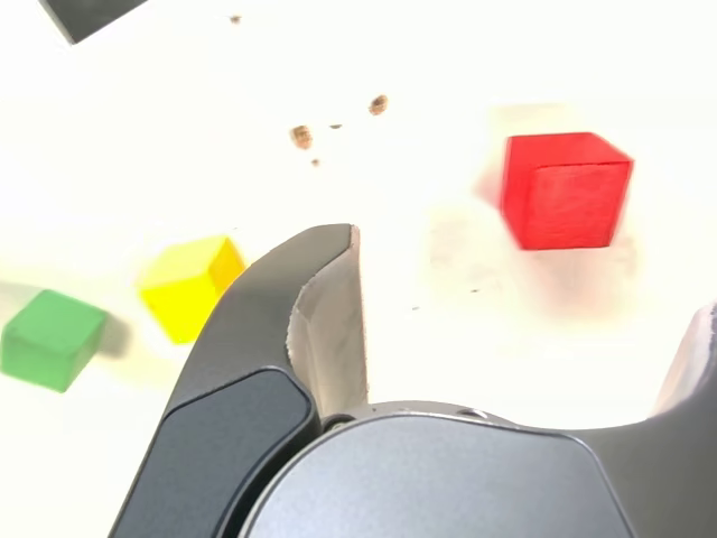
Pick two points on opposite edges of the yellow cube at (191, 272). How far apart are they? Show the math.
Actual span ~ 5.6 cm
Opposite edges: (157, 322), (218, 235)
Span in the image = sqrt((218 - 157)**2 + (322 - 235)**2) = 106 px
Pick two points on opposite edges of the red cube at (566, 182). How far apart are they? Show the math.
Actual span ~ 5.4 cm
Opposite edges: (566, 132), (566, 249)
Span in the image = 249 - 132 = 117 px
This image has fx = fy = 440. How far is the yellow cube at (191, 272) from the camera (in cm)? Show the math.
Depth = focal length * actual span / span in the image = 440 * 5.6 / 106 = 23.2 cm
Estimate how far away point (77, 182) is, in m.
0.231
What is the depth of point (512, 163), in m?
0.200
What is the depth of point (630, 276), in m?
0.247
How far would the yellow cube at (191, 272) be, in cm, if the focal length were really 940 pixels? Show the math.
Depth = focal length * actual span / span in the image = 940 * 5.6 / 106 = 49.7 cm
